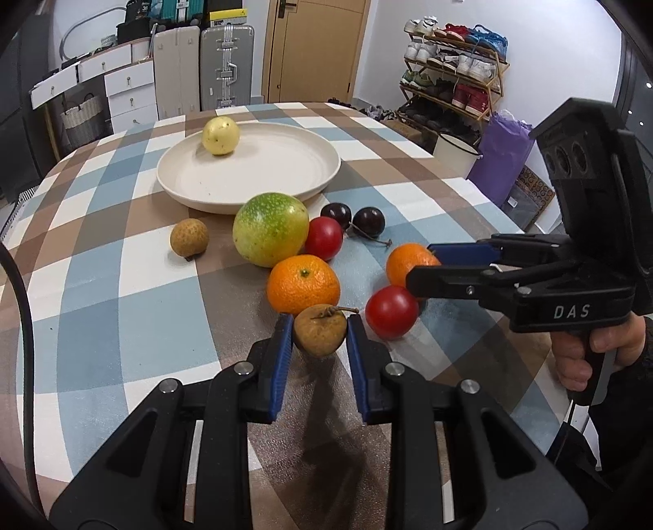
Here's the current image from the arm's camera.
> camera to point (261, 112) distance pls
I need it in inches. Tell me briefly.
From the lens, point (261, 112) is about 19.8in away.
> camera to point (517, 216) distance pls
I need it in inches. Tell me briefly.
From the lens, point (517, 216) is about 50.1in away.
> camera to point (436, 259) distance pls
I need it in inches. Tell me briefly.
From the lens, point (436, 259) is about 7.1in away.
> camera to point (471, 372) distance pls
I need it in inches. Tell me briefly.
From the lens, point (471, 372) is about 6.3in away.
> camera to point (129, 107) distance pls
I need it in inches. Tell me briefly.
From the lens, point (129, 107) is about 48.6in away.
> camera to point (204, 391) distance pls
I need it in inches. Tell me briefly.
From the lens, point (204, 391) is about 2.7in away.
